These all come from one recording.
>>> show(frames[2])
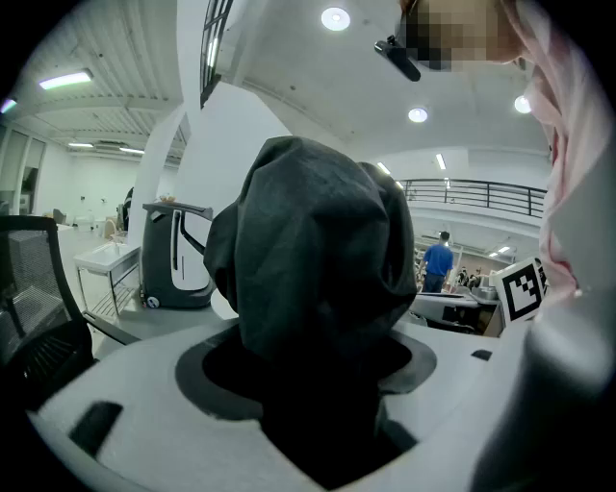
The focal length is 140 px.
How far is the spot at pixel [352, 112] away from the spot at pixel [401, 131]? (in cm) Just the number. 206
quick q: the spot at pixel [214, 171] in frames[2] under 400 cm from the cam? Yes
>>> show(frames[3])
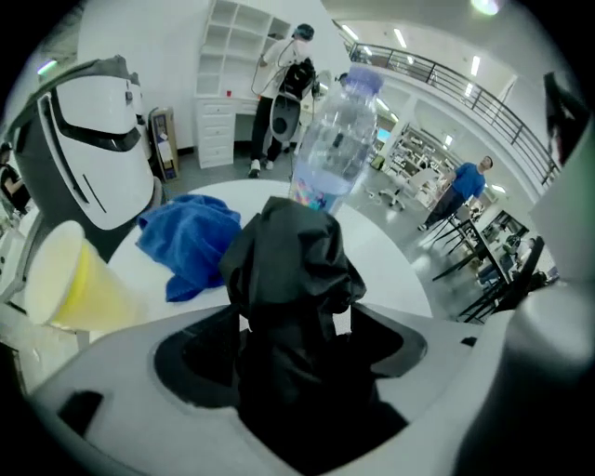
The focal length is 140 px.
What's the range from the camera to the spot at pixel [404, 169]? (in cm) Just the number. 331
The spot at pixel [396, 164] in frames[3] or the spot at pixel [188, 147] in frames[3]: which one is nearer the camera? spot at pixel [188, 147] in frames[3]
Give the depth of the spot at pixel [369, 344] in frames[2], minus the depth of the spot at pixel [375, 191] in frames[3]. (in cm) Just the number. -220
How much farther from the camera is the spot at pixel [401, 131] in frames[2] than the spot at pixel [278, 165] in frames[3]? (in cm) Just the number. 238
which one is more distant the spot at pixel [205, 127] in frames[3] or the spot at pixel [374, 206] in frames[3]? spot at pixel [374, 206] in frames[3]
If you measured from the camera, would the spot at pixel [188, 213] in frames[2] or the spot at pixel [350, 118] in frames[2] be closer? spot at pixel [188, 213] in frames[2]
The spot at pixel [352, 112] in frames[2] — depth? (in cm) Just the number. 435
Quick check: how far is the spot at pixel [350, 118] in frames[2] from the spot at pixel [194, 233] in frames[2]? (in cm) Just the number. 675
